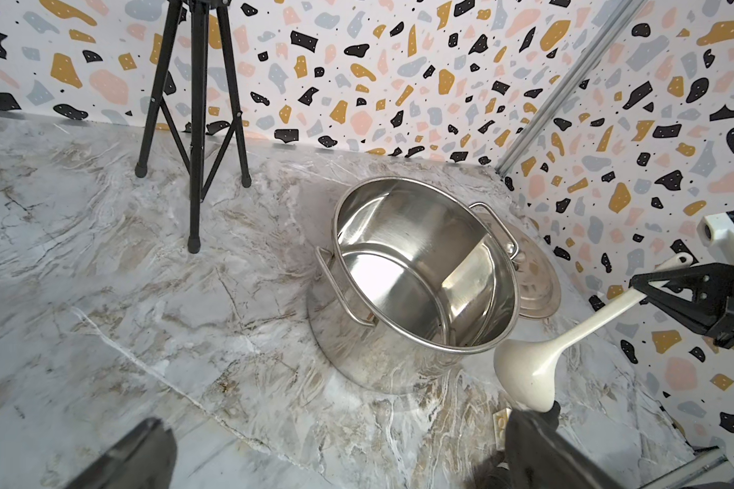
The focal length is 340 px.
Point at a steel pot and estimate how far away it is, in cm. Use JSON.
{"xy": [415, 288], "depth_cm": 62.0}
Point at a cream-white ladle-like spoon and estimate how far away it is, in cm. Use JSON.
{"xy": [524, 360], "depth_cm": 43.4}
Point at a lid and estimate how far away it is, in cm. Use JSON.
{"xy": [537, 280], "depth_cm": 74.0}
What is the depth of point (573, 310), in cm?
73.5
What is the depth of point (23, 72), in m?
0.548
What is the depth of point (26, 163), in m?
0.521
